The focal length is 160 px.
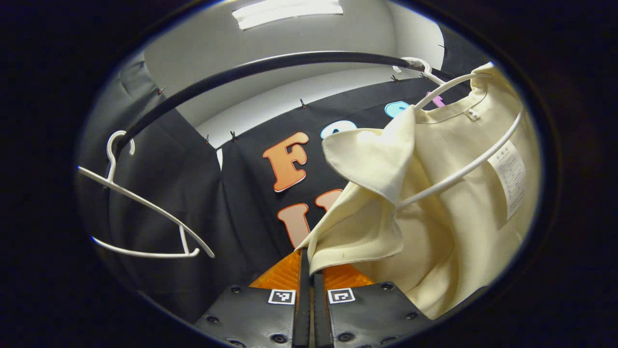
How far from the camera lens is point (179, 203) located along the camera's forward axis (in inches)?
18.79

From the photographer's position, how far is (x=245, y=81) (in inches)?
51.64

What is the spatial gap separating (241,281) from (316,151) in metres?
0.801

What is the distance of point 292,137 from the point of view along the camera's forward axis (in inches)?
33.36

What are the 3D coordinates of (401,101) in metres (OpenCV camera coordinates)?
(0.559, -0.505, 0.700)

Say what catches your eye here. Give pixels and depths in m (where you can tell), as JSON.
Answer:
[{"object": "white hanger", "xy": [471, 166]}, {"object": "shirt", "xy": [449, 227]}, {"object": "black rail", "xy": [270, 65], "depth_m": 0.124}]

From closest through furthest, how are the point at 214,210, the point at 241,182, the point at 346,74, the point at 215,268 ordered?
the point at 215,268 → the point at 214,210 → the point at 241,182 → the point at 346,74

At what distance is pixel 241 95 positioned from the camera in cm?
144.1

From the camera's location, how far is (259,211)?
2.462 ft

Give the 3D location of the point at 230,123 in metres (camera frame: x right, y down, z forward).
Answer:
(-0.741, -0.557, 1.249)

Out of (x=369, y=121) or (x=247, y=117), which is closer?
(x=369, y=121)

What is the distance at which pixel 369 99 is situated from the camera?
30.52 inches

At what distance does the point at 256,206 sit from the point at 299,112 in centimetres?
69.2

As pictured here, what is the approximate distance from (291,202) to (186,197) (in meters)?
0.506

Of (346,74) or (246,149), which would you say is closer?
(246,149)

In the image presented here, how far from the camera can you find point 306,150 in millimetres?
778

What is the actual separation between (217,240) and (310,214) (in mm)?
470

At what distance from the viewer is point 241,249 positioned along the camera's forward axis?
25.20 inches
